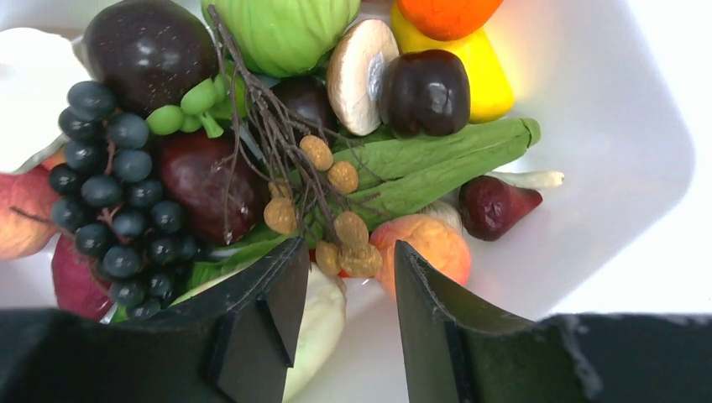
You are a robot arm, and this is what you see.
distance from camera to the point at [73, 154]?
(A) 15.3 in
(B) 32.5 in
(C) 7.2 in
(C) 7.2 in
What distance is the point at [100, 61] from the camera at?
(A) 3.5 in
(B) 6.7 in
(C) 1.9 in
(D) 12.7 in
(B) 6.7 in
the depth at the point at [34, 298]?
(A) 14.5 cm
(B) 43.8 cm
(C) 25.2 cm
(C) 25.2 cm
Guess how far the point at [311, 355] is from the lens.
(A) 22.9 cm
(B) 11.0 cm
(A) 22.9 cm
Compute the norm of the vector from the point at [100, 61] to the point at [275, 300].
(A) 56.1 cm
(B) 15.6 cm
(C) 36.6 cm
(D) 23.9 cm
(B) 15.6 cm
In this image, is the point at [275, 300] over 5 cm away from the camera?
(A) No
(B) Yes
(B) Yes
